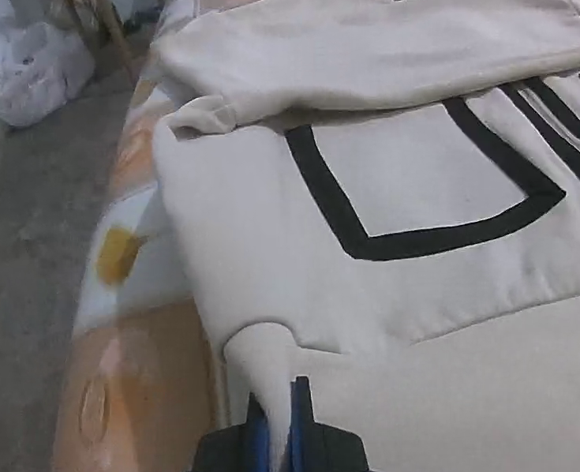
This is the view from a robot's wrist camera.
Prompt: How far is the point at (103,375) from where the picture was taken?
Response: 209 millimetres

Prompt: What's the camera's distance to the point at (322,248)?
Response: 204 millimetres

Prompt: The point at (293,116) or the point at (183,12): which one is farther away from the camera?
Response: the point at (183,12)

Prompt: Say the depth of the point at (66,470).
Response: 179 millimetres

